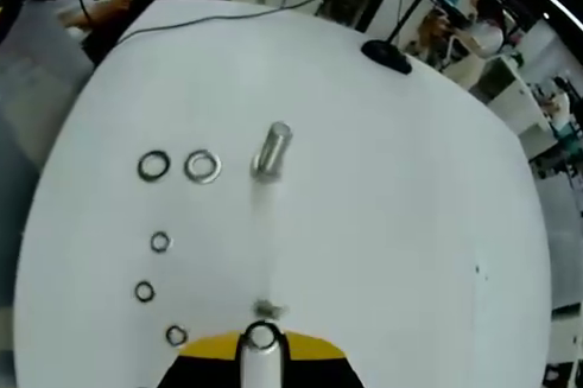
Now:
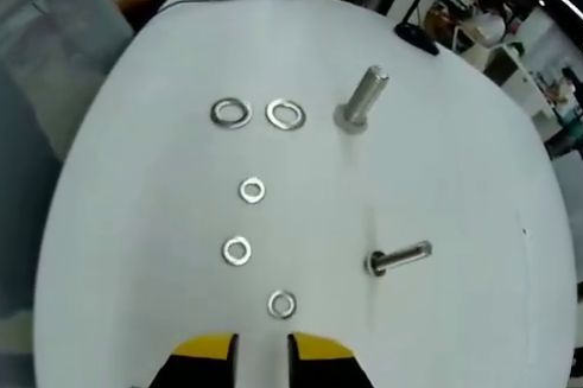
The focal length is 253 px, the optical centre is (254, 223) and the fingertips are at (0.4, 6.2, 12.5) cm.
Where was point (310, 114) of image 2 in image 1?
[227, 164]
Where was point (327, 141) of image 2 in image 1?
[239, 193]
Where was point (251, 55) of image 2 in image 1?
[187, 97]
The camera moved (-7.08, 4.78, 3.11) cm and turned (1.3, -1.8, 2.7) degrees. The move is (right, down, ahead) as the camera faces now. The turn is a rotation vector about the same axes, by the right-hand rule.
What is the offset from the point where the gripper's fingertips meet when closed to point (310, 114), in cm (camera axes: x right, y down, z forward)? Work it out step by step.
Same point in image 1: (227, 164)
Lens distortion: too large to triangulate
Estimated depth ≈ 20.9 cm
Right of the camera ≈ 5.1 cm
Down from the camera ≈ -9.8 cm
From the fingertips = (right, down, depth) - fingertips = (5.1, -9.8, 20.9) - (0.4, 6.2, 12.5) = (4.7, -16.0, 8.4) cm
If I closed now, would that point be between the fingertips? no
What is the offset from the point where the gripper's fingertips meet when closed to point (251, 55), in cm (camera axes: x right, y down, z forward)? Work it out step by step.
Same point in image 1: (187, 97)
Lens distortion: too large to triangulate
Estimated depth ≈ 23.1 cm
Right of the camera ≈ -0.4 cm
Down from the camera ≈ -18.4 cm
From the fingertips = (right, down, depth) - fingertips = (-0.4, -18.4, 23.1) - (0.4, 6.2, 12.5) = (-0.8, -24.6, 10.6) cm
If I closed now, would that point be between the fingertips? no
